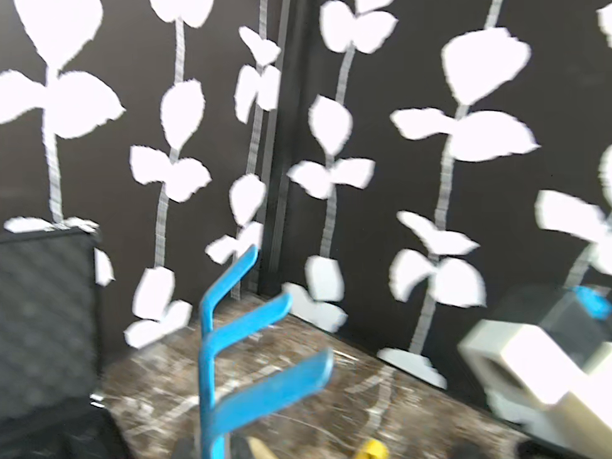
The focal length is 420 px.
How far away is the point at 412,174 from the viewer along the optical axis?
30.91 inches

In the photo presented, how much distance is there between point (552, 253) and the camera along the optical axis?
0.708 meters

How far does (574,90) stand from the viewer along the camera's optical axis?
2.163 feet

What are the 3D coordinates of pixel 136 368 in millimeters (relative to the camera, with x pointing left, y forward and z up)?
(264, 619, -202)

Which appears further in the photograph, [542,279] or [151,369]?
[542,279]

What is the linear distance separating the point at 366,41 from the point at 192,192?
397 millimetres

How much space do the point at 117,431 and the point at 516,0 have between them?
0.759m

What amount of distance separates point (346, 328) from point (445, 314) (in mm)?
195

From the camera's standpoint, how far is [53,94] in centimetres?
45.7

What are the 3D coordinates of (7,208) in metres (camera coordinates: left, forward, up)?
(0.359, 0.444, 0.024)

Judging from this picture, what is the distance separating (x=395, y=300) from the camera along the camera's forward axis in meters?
0.843

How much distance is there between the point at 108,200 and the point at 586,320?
54.1 centimetres

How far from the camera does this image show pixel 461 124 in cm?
73.3

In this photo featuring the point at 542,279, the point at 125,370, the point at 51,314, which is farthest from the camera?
the point at 542,279

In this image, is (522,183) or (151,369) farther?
(522,183)

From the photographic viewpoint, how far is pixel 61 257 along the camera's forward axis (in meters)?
0.443

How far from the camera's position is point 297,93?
86.1 cm

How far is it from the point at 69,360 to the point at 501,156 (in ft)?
2.195

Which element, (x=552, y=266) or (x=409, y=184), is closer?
(x=552, y=266)

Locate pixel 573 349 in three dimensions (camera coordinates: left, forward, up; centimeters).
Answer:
(-11.1, 21.4, -4.8)

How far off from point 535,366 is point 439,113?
1.950ft

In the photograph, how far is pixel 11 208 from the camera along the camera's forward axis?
448 millimetres

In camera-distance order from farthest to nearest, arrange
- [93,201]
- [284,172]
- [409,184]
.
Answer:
[284,172] → [409,184] → [93,201]
